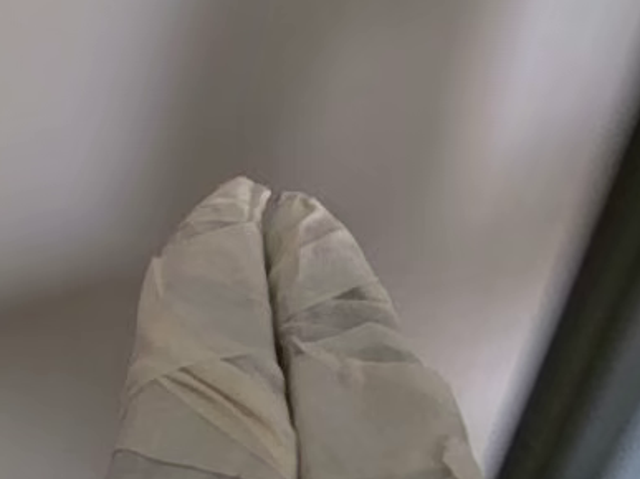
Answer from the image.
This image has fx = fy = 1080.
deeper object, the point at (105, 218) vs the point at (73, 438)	The point at (73, 438).
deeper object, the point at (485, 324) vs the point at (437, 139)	The point at (485, 324).
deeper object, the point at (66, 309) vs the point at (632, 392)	The point at (632, 392).
